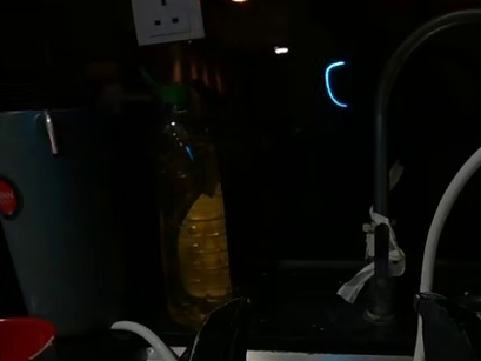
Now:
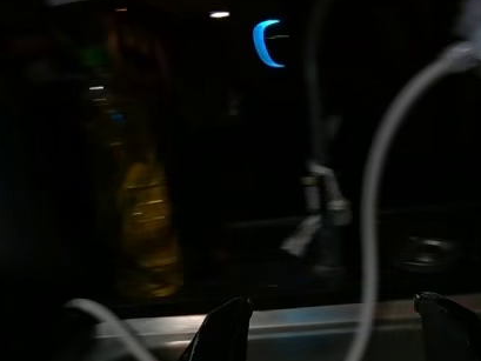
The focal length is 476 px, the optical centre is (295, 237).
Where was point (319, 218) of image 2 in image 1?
[373, 265]
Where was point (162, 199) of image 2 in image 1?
[220, 232]
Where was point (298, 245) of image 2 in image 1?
[350, 290]
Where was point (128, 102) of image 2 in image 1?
[199, 139]
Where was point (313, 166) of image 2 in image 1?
[371, 213]
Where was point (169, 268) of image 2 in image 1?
[220, 300]
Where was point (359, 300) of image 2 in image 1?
[407, 353]
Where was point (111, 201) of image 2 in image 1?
[172, 230]
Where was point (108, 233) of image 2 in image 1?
[166, 260]
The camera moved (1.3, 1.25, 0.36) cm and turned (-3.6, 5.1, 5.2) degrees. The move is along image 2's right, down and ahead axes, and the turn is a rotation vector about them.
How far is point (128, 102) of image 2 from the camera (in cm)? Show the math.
In image 1: (199, 139)
Lens distortion: small
Corrected for the turn = (199, 139) rotated by (3.6, -5.1, -5.2) degrees = (142, 116)
Parallax in x = 142 - 128 = 14 px
Pixels from centre = 142 - 295 = -153 px
Depth = (focal length · move right - pixels from centre · move ahead) / parallax = (476 · 1.3 - (-153) · 0.36) / 14 = (618.8 - (-55.08)) / 14 = 673.88 / 14 = 48.1 cm
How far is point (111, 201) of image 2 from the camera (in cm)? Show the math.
In image 1: (172, 230)
Lens distortion: small
Corrected for the turn = (172, 230) rotated by (3.6, -5.1, -5.2) degrees = (124, 213)
Parallax in x = 124 - 111 = 13 px
Pixels from centre = 124 - 295 = -171 px
Depth = (focal length · move right - pixels from centre · move ahead) / parallax = (476 · 1.3 - (-171) · 0.36) / 13 = (618.8 - (-61.56)) / 13 = 680.36 / 13 = 52.3 cm
